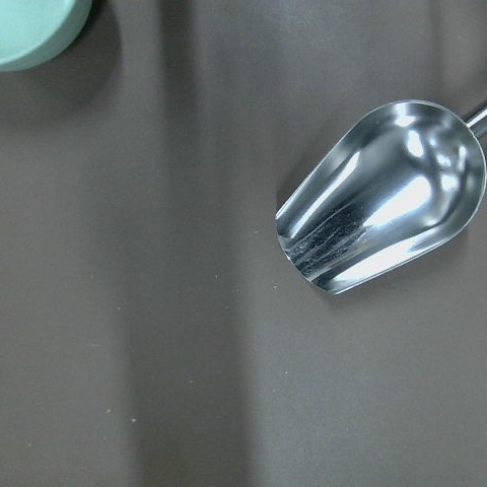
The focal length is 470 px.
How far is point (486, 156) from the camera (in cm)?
34.4
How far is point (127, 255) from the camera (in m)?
0.344
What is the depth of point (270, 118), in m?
0.343
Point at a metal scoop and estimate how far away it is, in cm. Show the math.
Pixel: (399, 185)
Edges: (398, 101), (484, 188)
Size in pixels = √((484 − 398)² + (188 − 101)²) = 122 px
Real size ≈ 8.0 cm
Distance = focal length × real size ÷ size in pixels = 470 × 8.0 ÷ 122 = 30.8 cm
